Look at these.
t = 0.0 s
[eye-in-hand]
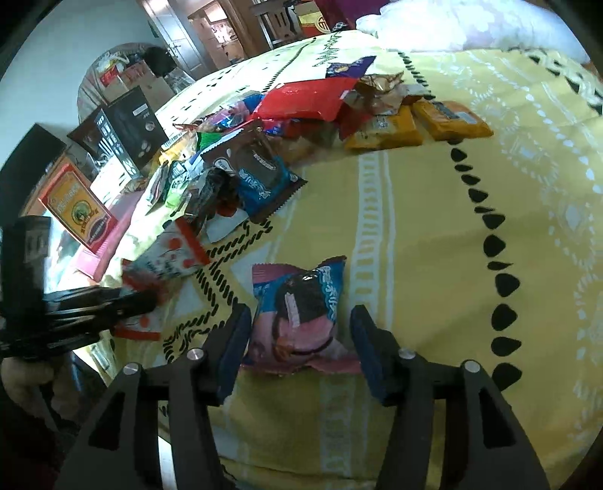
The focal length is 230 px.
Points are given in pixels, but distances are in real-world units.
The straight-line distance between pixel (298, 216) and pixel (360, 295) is 83 millimetres.
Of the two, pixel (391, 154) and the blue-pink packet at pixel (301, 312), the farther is pixel (391, 154).
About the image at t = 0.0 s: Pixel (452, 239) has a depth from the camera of 127 millimetres.
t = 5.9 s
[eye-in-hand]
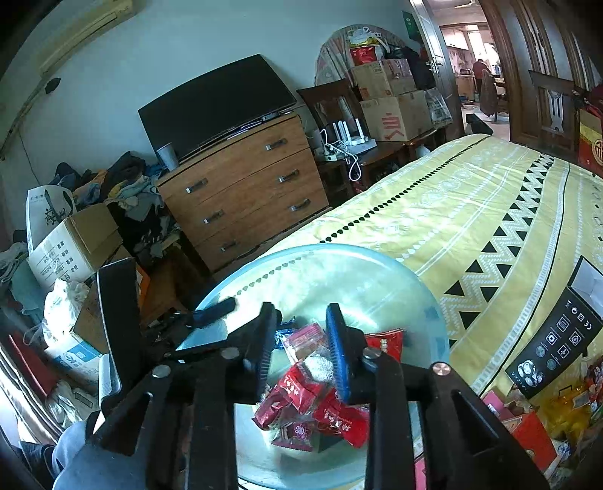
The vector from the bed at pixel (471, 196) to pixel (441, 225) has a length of 176 millimetres.
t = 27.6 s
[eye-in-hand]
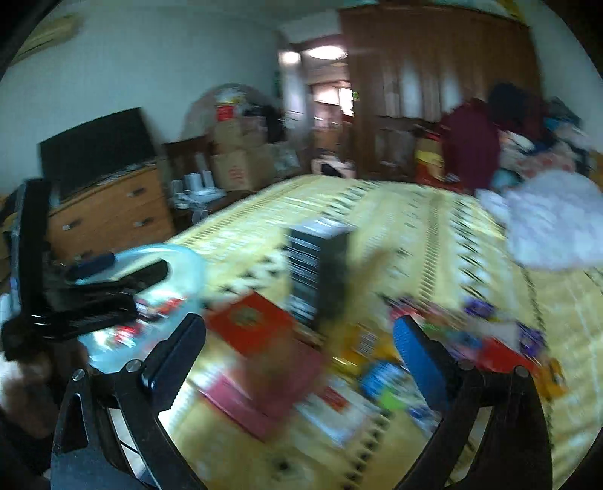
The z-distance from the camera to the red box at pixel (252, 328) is 221 millimetres.
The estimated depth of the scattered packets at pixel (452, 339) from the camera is 278 millimetres.
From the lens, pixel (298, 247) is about 362 millimetres away.
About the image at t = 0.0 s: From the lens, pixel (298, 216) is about 183 millimetres away.
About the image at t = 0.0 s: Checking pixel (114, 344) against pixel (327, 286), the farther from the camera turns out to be pixel (114, 344).
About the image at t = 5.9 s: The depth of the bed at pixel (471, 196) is 504 millimetres.
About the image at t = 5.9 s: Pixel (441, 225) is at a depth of 472 millimetres.
